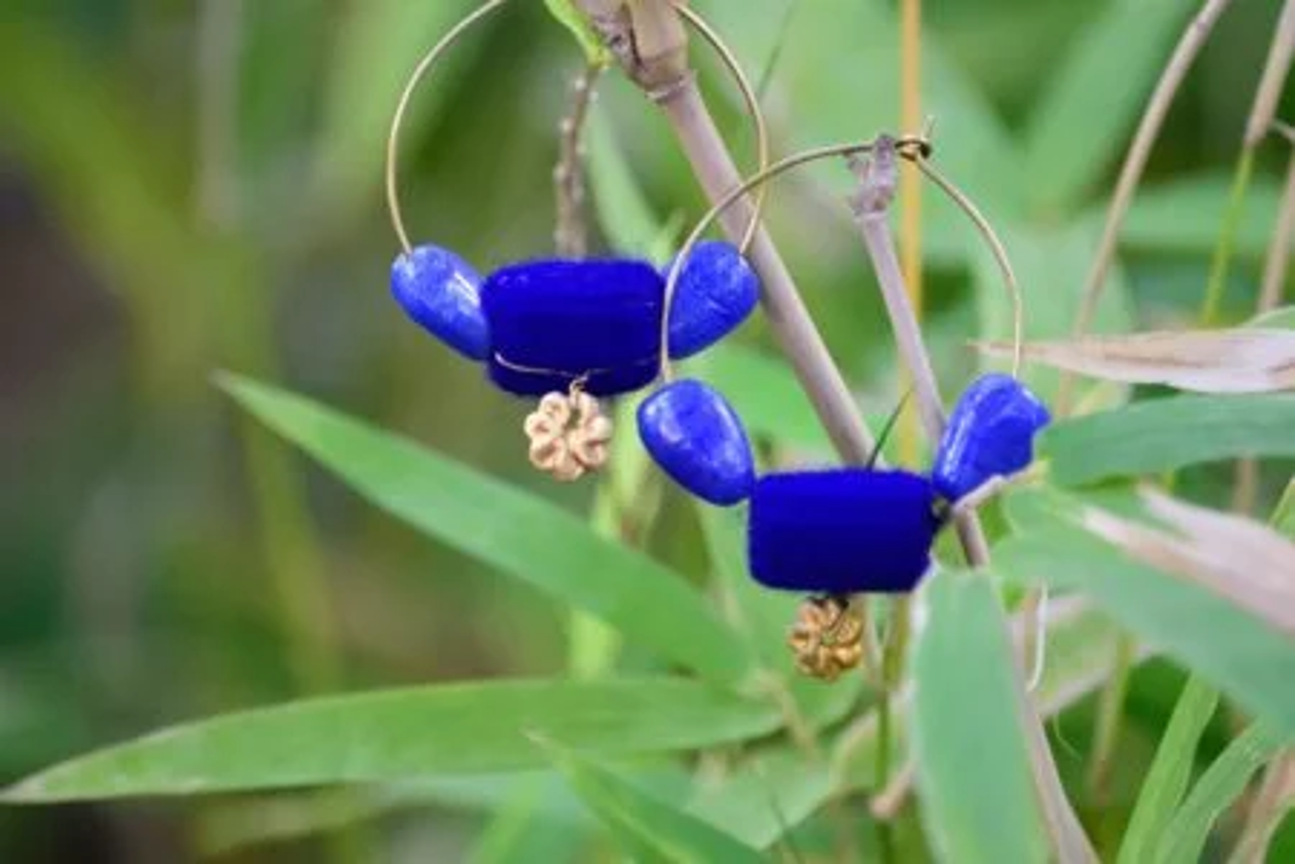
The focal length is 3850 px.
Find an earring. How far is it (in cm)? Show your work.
Pixel: (841, 502)
Edges: (801, 669), (928, 145)
Apparent size = sqrt((928 - 801)**2 + (669 - 145)**2) = 539 px
Real size ~ 5.9 cm
Depth = focal length * real size / apparent size = 3850 * 5.9 / 539 = 42.1 cm
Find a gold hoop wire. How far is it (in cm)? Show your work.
Pixel: (838, 151)
Edges: (689, 234), (991, 226)
Apparent size = sqrt((991 - 689)**2 + (234 - 226)**2) = 302 px
Real size ~ 3.5 cm
Depth = focal length * real size / apparent size = 3850 * 3.5 / 302 = 44.6 cm
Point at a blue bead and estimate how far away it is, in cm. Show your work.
Pixel: (841, 531)
Edges: (749, 534), (936, 528)
Apparent size = sqrt((936 - 749)**2 + (534 - 528)**2) = 187 px
Real size ~ 2.0 cm
Depth = focal length * real size / apparent size = 3850 * 2.0 / 187 = 41.2 cm
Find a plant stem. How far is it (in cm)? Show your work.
Pixel: (905, 312)
Edges: (864, 159), (974, 565)
Apparent size = sqrt((974 - 864)**2 + (565 - 159)**2) = 421 px
Real size ~ 4.7 cm
Depth = focal length * real size / apparent size = 3850 * 4.7 / 421 = 43.0 cm
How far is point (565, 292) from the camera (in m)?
0.429
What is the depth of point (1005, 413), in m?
0.422
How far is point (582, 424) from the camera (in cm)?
42.6
